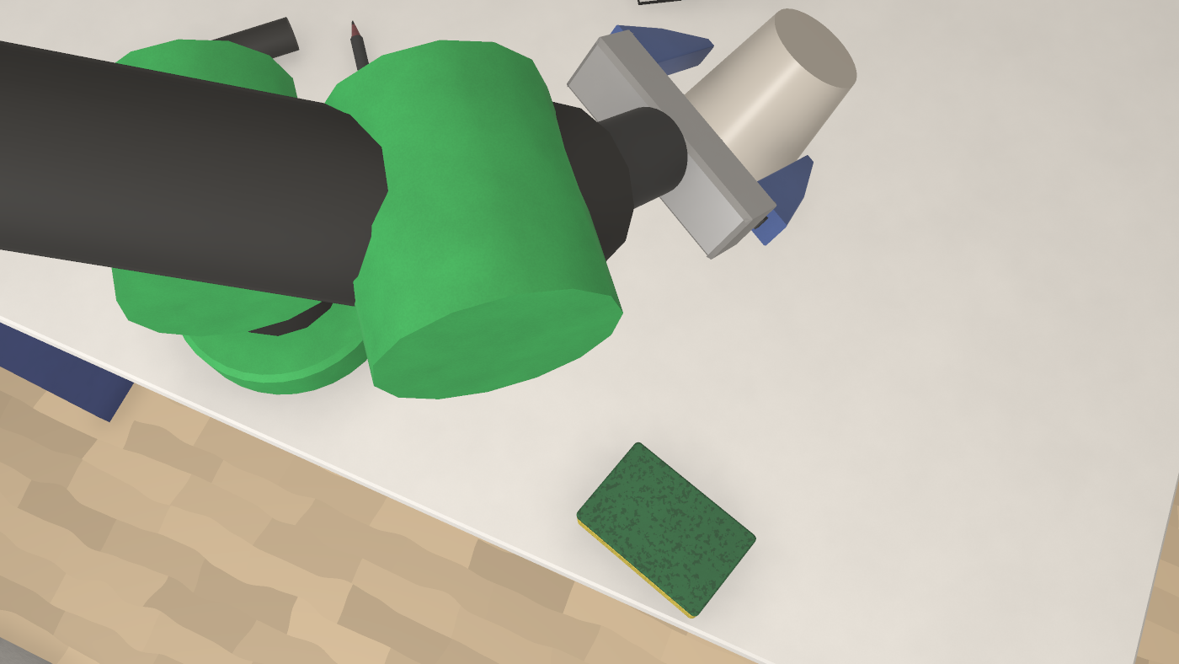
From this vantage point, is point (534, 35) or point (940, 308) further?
point (534, 35)

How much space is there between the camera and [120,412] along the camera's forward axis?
155.8cm

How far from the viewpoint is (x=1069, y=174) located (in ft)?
2.241

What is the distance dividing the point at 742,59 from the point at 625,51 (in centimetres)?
9.2

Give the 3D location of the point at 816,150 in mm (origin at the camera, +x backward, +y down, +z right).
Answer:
(-692, -130, 162)

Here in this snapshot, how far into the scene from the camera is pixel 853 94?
2.320 feet

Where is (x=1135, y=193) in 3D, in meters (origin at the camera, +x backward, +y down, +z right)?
(-0.677, -0.097, 0.381)

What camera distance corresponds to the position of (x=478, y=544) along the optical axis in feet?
4.852

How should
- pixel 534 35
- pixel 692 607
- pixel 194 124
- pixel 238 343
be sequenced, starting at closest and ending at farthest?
pixel 194 124 < pixel 692 607 < pixel 238 343 < pixel 534 35

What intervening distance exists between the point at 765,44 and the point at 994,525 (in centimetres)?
32.7

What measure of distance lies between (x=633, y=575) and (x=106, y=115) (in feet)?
1.268

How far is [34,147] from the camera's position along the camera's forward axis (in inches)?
14.27

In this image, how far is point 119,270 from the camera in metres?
0.473

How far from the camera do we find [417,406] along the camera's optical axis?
63.3 cm

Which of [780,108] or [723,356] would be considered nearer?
[780,108]

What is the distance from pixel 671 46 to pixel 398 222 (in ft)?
0.887

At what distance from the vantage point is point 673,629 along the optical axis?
1.433 m
